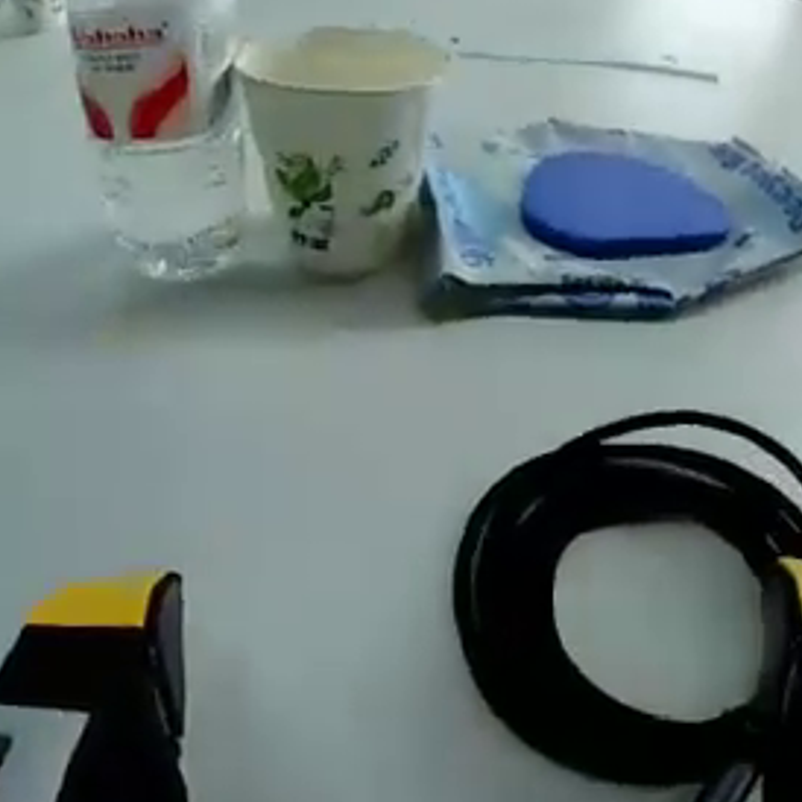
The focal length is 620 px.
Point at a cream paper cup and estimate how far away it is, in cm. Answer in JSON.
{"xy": [346, 147], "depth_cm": 19.5}
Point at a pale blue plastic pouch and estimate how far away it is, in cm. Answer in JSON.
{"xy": [501, 264], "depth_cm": 23.7}
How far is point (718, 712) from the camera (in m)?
0.13
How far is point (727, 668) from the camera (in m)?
0.14
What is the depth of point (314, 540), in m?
0.16
